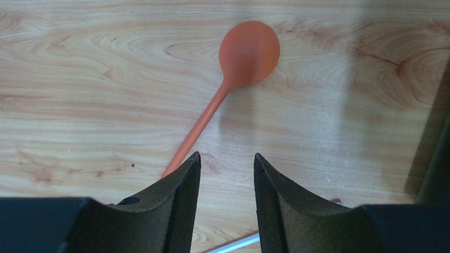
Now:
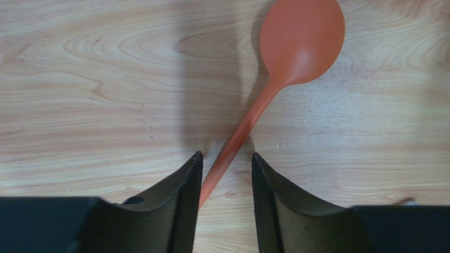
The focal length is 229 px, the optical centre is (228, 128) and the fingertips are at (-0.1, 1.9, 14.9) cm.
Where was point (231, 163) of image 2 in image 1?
[194, 145]
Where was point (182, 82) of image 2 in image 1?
[167, 75]
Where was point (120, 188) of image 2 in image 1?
[108, 154]
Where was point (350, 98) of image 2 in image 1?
[286, 104]
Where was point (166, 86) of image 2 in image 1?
[155, 77]
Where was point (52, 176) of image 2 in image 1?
[61, 136]
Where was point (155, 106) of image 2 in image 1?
[145, 91]
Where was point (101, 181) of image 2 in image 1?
[95, 146]
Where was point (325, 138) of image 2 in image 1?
[267, 134]
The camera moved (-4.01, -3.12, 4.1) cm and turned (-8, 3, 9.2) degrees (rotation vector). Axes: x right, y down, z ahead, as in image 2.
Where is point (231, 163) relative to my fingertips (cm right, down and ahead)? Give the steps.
In image 1: (194, 145)
Lens distortion: small
With the camera's turn undone = (194, 145) rotated by (8, -3, -9.2) degrees = (182, 119)
Parallax in x = 182 - 231 = -49 px
Pixels from centre = 182 - 228 = -46 px
Depth = (focal length · move right - pixels from centre · move ahead) / parallax = (229 · (-4.01) - (-46) · 4.1) / (-49) = (-918.29 - (-188.6)) / (-49) = -729.69 / (-49) = 14.9 cm
Right of the camera = (x - centre x) · depth / focal length = (231 - 228) · 14.9 / 229 = 0.2 cm
Down from the camera = (y - centre y) · depth / focal length = (163 - 128) · 14.9 / 229 = 2.3 cm
From the fingertips = (right, down, depth) - fingertips = (0.2, 2.3, 14.9) - (-0.1, 1.9, 14.9) = (0.3, 0.4, 0.0) cm
Between the fingers? yes
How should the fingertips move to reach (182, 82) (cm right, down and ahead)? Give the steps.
In image 1: (167, 75)
Lens distortion: small
With the camera's turn undone = (167, 75) rotated by (8, -3, -9.2) degrees = (140, 51)
Parallax in x = 140 - 182 = -42 px
Pixels from centre = 140 - 228 = -88 px
Depth = (focal length · move right - pixels from centre · move ahead) / parallax = (229 · (-4.01) - (-88) · 4.1) / (-42) = (-918.29 - (-360.8)) / (-42) = -557.49 / (-42) = 13.3 cm
Right of the camera = (x - centre x) · depth / focal length = (182 - 228) · 13.3 / 229 = -2.7 cm
Down from the camera = (y - centre y) · depth / focal length = (82 - 128) · 13.3 / 229 = -2.7 cm
From the fingertips = (right, down, depth) - fingertips = (-2.7, -2.7, 13.3) - (-0.1, 1.9, 14.9) = (-2.6, -4.6, -1.6) cm
Between the fingers? no
